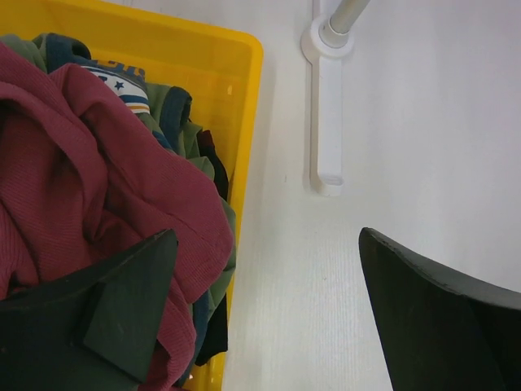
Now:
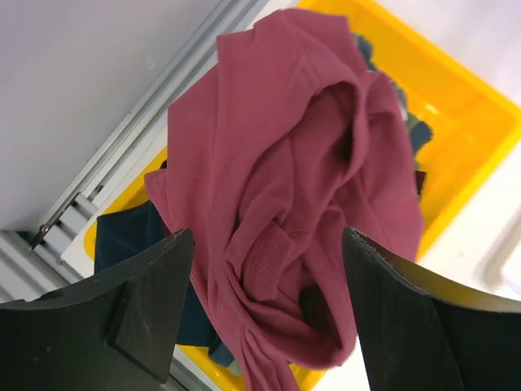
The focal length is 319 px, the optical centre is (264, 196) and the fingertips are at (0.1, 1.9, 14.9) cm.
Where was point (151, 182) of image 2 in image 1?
out of view
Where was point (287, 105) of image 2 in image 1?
out of view
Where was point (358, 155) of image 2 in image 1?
[78, 164]
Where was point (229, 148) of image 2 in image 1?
out of view
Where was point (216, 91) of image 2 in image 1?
out of view
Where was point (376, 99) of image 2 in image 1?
[78, 96]
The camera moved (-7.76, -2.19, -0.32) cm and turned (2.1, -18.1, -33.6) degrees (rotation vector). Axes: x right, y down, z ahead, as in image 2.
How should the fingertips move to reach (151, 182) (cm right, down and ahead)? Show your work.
In image 1: out of view, so can't triangulate
Depth ≈ 23.2 cm
Right of the camera = (x - centre x) × depth / focal length = (151 - 264) × 23.2 / 319 = -8.2 cm
Down from the camera = (y - centre y) × depth / focal length = (182 - 196) × 23.2 / 319 = -1.0 cm
Offset = (right, down, depth) - fingertips = (-8.2, -1.0, 23.2) - (0.1, 1.9, 14.9) = (-8.3, -2.9, 8.3) cm
If I closed now, would that point be between the fingertips? no
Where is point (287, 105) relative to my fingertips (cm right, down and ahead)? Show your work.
In image 1: out of view, so can't triangulate
Depth ≈ 18.9 cm
Right of the camera = (x - centre x) × depth / focal length = (287 - 264) × 18.9 / 319 = 1.4 cm
Down from the camera = (y - centre y) × depth / focal length = (105 - 196) × 18.9 / 319 = -5.4 cm
Offset = (right, down, depth) - fingertips = (1.4, -5.4, 18.9) - (0.1, 1.9, 14.9) = (1.3, -7.3, 4.0) cm
If I closed now, would that point be between the fingertips? no
